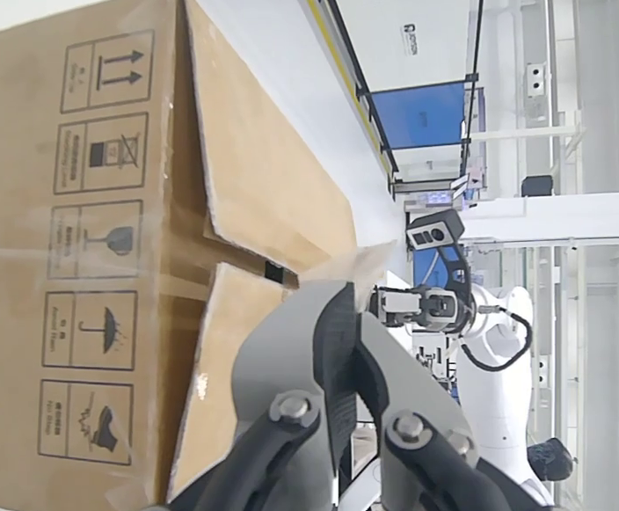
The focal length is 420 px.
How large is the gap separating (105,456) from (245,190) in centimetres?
13.7

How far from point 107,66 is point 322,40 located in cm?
342.8

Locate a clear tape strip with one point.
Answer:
[367, 258]

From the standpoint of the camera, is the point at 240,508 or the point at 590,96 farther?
the point at 590,96

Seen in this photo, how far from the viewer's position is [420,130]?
16.361 ft

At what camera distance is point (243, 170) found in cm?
22.4

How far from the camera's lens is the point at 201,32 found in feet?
0.690

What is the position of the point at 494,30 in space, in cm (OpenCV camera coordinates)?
(239.3, -292.8, 558.5)

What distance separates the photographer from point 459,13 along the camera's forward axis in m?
3.176

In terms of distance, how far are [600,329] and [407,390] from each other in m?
7.059

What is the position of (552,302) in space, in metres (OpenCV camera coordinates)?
(3.820, 0.718, 6.221)

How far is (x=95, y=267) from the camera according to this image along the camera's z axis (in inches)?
7.39

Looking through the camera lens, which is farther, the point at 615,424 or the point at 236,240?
the point at 615,424

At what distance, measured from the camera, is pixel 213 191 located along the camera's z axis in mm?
189

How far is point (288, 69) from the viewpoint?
2672 millimetres

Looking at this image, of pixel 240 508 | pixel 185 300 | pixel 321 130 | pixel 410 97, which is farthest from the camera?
pixel 410 97

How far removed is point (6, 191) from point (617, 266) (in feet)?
23.532

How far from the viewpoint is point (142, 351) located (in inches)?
6.80
